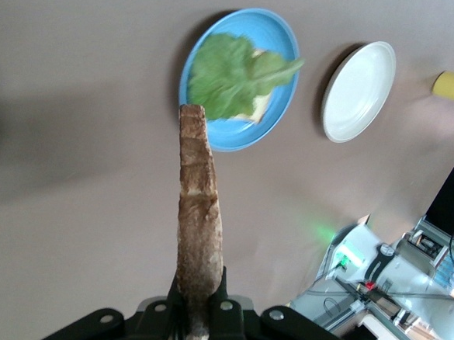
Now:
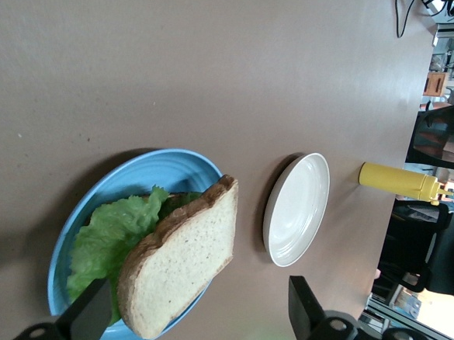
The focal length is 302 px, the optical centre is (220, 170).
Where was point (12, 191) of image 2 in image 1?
[164, 24]
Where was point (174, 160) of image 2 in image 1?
[259, 20]
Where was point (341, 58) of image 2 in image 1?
out of view
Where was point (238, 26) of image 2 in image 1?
out of view
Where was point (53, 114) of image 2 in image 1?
out of view
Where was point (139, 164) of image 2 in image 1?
[236, 18]
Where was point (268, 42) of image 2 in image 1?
out of view
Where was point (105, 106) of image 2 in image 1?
out of view
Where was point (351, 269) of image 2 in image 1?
[408, 180]
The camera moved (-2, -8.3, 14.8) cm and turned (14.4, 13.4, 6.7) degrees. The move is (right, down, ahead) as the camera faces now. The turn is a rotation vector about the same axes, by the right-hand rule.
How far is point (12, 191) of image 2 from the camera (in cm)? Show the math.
In image 1: (164, 24)
Lens distortion: small
Corrected for the turn = (164, 24) rotated by (-14.4, -13.4, -6.7) degrees = (81, 113)
Disparity in y = 113 - 191 = -78 px
Pixels from centre = 113 - 170 = -57 px
Depth = (focal length * move down - pixels from centre * move ahead) / disparity = (302 * (-8.3) - (-57) * 14.8) / (-78) = (-2506.6 - (-843.6)) / (-78) = -1663 / (-78) = 21.3 cm
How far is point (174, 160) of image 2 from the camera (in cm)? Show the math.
In image 1: (259, 20)
Lens distortion: small
Corrected for the turn = (259, 20) rotated by (-14.4, -13.4, -6.7) degrees = (175, 106)
Disparity in y = 106 - 160 = -54 px
Pixels from centre = 106 - 170 = -64 px
Depth = (focal length * move down - pixels from centre * move ahead) / disparity = (302 * (-8.3) - (-64) * 14.8) / (-54) = (-2506.6 - (-947.2)) / (-54) = -1559.4 / (-54) = 28.9 cm
